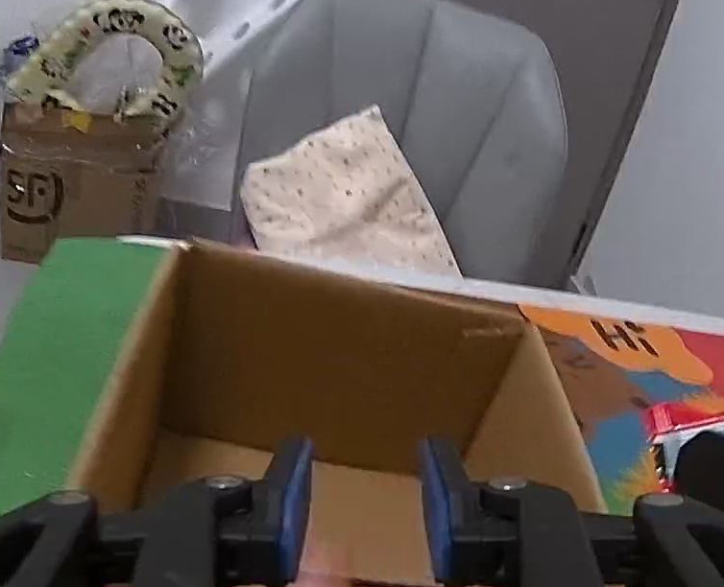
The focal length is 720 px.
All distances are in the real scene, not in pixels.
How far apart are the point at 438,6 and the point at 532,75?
18.7cm

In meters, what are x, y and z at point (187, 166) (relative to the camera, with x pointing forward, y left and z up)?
(1.888, 0.473, 0.344)

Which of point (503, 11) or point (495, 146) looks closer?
point (495, 146)

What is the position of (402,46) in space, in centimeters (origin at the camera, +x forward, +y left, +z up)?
(102.5, -6.0, 36.8)

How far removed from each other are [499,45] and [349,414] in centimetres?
84.9

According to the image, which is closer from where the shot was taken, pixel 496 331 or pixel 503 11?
pixel 496 331

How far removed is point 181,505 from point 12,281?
173.3 cm

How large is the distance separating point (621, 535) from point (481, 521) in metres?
0.022

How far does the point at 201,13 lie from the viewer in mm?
1700

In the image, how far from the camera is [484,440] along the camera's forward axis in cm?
31.5

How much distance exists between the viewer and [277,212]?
953 millimetres

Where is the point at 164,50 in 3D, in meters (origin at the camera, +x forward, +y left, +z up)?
(1.445, 0.426, 0.523)

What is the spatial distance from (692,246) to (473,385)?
155.7 centimetres

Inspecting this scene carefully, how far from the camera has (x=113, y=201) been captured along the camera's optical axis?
1.631m

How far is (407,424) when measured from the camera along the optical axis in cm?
32.3

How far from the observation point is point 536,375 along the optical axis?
0.278 m

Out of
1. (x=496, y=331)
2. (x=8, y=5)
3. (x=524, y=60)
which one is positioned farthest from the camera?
(x=8, y=5)

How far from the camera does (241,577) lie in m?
0.100

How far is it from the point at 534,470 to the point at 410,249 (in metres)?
0.761

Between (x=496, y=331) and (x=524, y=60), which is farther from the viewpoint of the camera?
(x=524, y=60)

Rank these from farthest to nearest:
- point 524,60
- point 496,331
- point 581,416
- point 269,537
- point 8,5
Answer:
point 8,5 → point 524,60 → point 581,416 → point 496,331 → point 269,537

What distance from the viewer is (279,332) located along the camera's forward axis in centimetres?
30.1

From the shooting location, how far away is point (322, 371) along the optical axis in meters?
0.310
